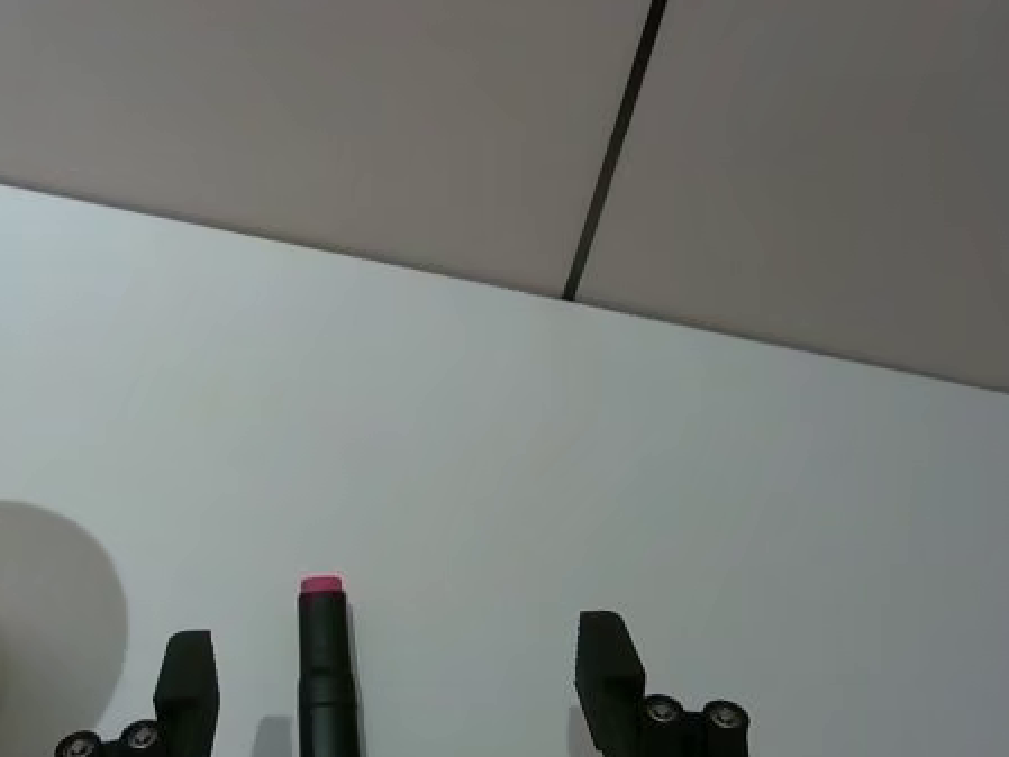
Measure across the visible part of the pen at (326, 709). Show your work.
Actual size ≈ 1.5 cm
Edge pixels: (297, 711), (357, 708)
Size in pixels = √((357 - 297)² + (711 - 708)²) = 60 px
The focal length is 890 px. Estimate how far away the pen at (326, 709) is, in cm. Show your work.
Depth = focal length × actual size / size in pixels = 890 × 1.5 / 60 = 22.2 cm
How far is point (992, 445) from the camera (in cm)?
31.0
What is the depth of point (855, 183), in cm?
27.1
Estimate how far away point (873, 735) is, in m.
0.255
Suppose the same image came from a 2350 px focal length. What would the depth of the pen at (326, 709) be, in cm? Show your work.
Depth = focal length × actual size / size in pixels = 2350 × 1.5 / 60 = 58.8 cm
